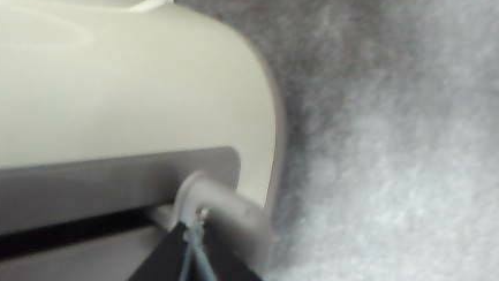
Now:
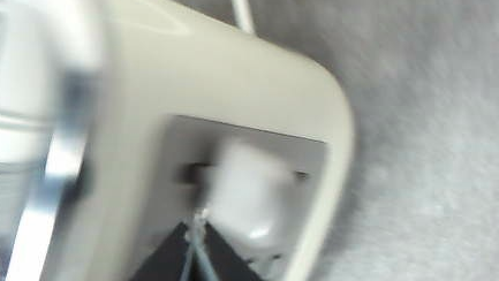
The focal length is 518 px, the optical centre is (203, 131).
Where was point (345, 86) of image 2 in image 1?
[278, 54]
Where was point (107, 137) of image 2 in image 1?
out of view
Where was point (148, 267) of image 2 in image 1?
on the gripper
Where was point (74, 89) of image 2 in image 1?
out of view
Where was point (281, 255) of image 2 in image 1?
out of view
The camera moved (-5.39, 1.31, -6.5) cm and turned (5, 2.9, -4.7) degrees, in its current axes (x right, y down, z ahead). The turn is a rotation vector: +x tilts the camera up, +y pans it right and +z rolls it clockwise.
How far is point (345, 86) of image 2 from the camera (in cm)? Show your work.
In image 1: (278, 54)
Lens distortion: small
With the camera's turn undone = (278, 54) rotated by (-5, -2.9, 4.7) degrees = (255, 105)
Shift in x = 255 - 345 = -90 px
Pixels from centre = 255 - 203 = 52 px
Depth = (focal length * move right - pixels from centre * move ahead) / shift = (518 * (-5.39) - 52 * (-6.5)) / (-90) = (-2792.02 - (-338)) / (-90) = -2454.02 / (-90) = 27.3 cm
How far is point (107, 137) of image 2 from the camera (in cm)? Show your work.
In image 1: out of view, so can't triangulate
Depth ≈ 13.6 cm
